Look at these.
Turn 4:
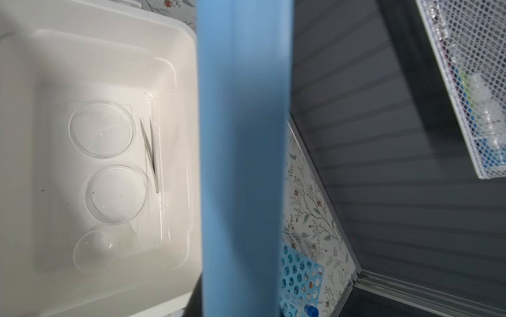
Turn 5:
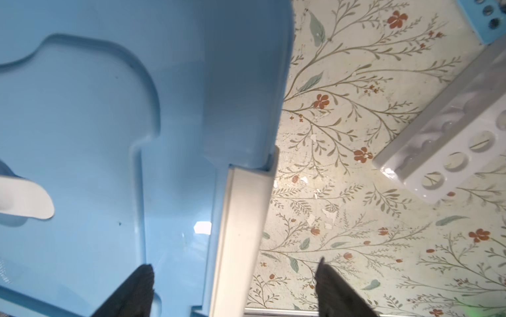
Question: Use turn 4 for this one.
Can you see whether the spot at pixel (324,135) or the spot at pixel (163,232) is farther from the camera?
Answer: It's the spot at pixel (324,135).

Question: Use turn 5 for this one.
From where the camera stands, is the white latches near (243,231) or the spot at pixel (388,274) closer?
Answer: That would be the white latches near (243,231).

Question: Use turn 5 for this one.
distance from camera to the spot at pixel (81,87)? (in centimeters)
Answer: Approximately 8.2 centimetres.

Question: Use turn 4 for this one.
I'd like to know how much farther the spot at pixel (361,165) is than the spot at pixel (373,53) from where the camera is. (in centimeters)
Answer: Around 13.7 centimetres, I think.

